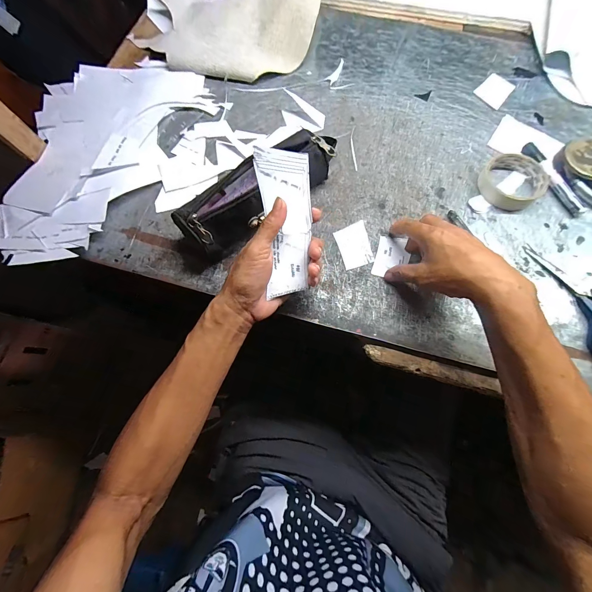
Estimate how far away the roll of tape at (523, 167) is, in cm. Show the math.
Edges: (476, 182), (549, 182)
Physical span ≈ 10.5 cm
Apparent span = 549 − 476 = 73 px
Focal length ≈ 290 px
Distance from the camera = focal length × physical span / apparent span = 290 × 10.5 / 73 = 41.7 cm
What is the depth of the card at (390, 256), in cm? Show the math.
Edges: (382, 235), (382, 277)
Physical span ≈ 5.7 cm
Apparent span = 277 − 235 = 42 px
Distance from the camera = focal length × physical span / apparent span = 290 × 5.7 / 42 = 39.4 cm
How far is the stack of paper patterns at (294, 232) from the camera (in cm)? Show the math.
Edges: (279, 149), (294, 293)
Physical span ≈ 15.9 cm
Apparent span = √((294 − 279)² + (293 − 149)²) = 145 px
Distance from the camera = focal length × physical span / apparent span = 290 × 15.9 / 145 = 31.8 cm
